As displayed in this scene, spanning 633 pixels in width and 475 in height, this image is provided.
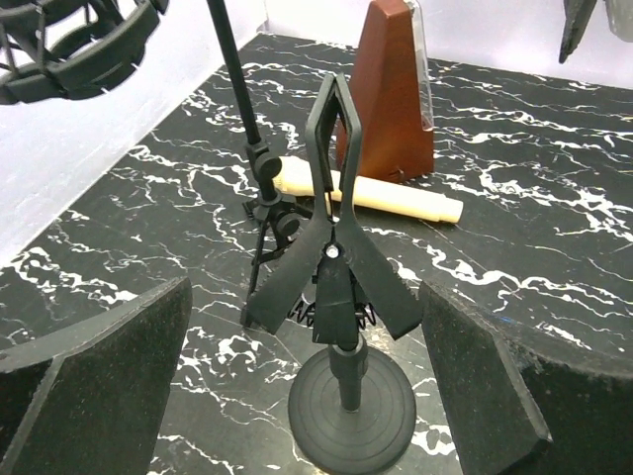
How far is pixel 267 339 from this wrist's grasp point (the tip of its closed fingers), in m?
0.251

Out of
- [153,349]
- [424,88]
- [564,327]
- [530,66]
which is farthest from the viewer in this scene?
[530,66]

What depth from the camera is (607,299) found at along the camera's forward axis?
373 mm

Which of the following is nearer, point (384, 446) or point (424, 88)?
point (384, 446)

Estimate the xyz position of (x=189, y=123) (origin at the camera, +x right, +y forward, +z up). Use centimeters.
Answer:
(-19.0, 61.2, 18.6)

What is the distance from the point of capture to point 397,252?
0.429 meters

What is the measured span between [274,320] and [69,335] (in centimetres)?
5.2

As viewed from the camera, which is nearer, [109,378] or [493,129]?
[109,378]

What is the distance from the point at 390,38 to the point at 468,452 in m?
0.355

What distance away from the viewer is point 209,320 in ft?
1.323

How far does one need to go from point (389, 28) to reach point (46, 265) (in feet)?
1.536

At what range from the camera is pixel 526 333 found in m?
0.091

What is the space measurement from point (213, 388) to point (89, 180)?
365mm

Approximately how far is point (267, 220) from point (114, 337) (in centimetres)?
27.1

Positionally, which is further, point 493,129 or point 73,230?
point 493,129

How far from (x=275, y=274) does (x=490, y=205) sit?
1.351ft

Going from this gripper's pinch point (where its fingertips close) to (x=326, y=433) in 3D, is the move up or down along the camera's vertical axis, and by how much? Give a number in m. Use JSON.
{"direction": "down", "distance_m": 0.146}

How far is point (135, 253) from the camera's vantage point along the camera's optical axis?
0.465m

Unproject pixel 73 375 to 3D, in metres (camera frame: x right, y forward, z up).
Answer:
(-0.046, 0.076, -0.027)

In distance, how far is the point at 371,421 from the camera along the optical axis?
32.8cm

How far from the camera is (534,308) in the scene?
1.229 feet

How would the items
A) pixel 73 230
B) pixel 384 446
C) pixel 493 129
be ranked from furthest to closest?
pixel 493 129 → pixel 73 230 → pixel 384 446

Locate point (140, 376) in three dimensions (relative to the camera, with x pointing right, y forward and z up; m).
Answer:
(-0.046, 0.106, -0.037)

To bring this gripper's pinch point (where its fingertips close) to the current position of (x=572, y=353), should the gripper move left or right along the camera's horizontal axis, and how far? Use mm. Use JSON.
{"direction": "right", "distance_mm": 56}

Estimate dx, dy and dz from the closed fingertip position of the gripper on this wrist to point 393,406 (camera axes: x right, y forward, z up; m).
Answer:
(0.074, 0.183, -0.125)

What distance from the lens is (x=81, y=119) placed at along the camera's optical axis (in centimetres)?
51.3

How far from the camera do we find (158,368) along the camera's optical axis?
11.8 centimetres
